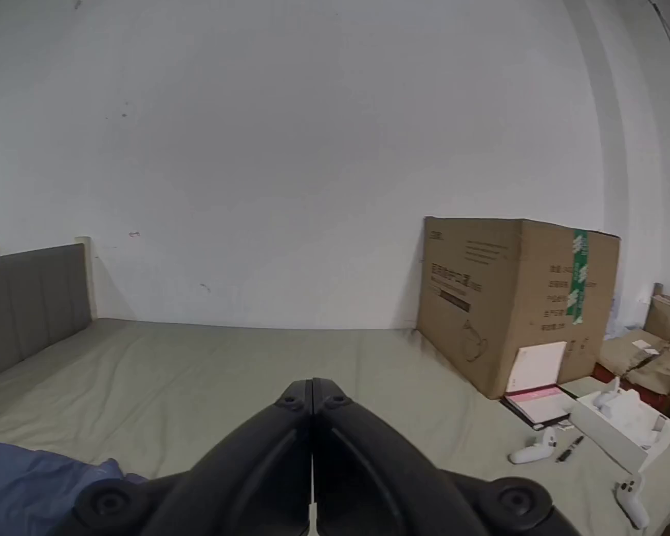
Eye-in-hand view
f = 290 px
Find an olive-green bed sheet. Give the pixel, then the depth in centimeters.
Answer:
(x=190, y=383), 68.8 centimetres
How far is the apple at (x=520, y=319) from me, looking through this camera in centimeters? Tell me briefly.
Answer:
There isn't an apple in this view.
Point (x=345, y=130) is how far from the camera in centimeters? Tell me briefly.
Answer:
Depth: 109.4 centimetres.
